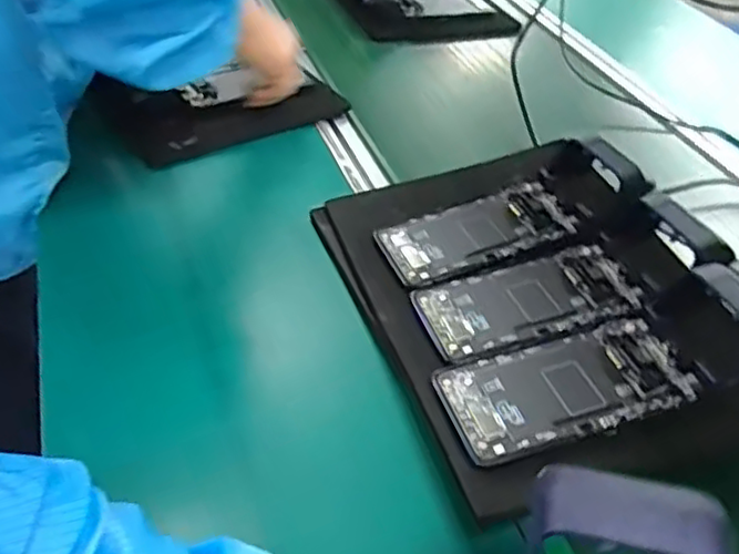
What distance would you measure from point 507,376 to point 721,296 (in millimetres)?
149

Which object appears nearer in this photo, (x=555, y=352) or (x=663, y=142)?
(x=555, y=352)

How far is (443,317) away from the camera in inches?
20.77

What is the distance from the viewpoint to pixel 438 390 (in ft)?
1.55

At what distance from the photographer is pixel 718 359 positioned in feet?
1.53

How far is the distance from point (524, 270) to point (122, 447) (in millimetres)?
424

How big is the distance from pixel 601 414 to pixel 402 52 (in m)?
0.71

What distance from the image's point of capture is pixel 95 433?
692mm

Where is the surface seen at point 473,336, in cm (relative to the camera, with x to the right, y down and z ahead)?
(7.4, 4.2, 51.1)

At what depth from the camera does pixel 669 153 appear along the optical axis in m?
0.96

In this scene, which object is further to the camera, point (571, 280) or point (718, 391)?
point (571, 280)

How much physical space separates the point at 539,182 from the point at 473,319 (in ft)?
0.60

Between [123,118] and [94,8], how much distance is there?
0.27 metres

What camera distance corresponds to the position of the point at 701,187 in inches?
31.84

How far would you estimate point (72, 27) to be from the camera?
0.48 meters

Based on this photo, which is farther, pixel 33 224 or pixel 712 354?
pixel 33 224

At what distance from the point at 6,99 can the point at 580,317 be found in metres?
0.47

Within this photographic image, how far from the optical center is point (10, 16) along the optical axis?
49.3cm

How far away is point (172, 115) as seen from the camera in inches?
29.82

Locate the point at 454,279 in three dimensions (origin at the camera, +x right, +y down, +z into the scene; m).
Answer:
(0.067, 0.002, 0.560)

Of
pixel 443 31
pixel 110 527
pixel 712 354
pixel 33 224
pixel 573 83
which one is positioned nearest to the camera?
pixel 110 527

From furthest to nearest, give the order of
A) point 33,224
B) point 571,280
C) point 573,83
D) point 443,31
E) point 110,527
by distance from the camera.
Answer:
point 443,31 > point 573,83 > point 33,224 > point 571,280 > point 110,527

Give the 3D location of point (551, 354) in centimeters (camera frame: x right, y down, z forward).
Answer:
(12.5, 5.3, 49.6)
